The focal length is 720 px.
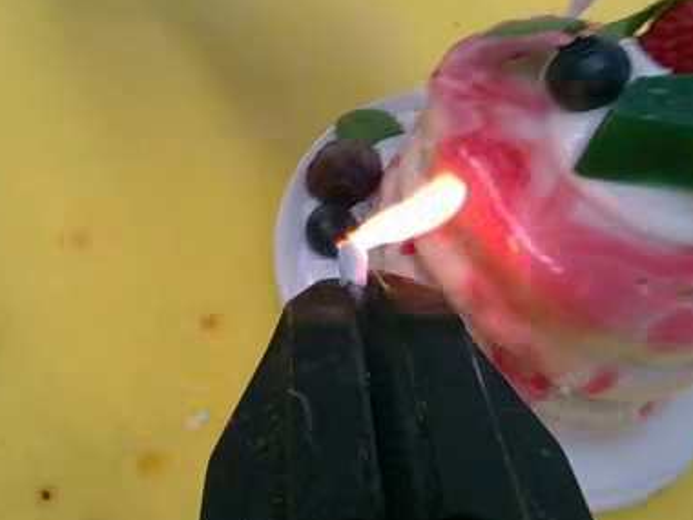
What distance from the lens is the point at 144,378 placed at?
0.166 meters

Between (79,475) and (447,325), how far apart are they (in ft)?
0.354

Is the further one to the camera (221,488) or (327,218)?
(327,218)

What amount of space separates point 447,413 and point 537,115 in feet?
0.274

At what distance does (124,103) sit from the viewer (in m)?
0.201

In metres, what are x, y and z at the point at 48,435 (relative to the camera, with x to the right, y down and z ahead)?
(-0.066, 0.039, 0.155)

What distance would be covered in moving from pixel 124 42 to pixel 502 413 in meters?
0.182

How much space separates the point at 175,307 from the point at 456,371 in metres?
0.117

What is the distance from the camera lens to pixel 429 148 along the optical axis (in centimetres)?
14.5

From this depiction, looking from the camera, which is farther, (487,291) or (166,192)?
(166,192)

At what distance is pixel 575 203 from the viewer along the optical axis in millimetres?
128

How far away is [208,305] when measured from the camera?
17.8cm

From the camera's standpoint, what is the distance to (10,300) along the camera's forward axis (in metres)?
0.167

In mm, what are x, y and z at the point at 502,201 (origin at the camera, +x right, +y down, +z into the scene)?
(28, -11, 131)

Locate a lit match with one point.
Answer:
[354, 265]

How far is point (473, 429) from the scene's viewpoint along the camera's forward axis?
66mm

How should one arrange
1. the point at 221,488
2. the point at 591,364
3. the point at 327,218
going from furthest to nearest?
1. the point at 327,218
2. the point at 591,364
3. the point at 221,488

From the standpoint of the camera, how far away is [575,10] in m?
0.158
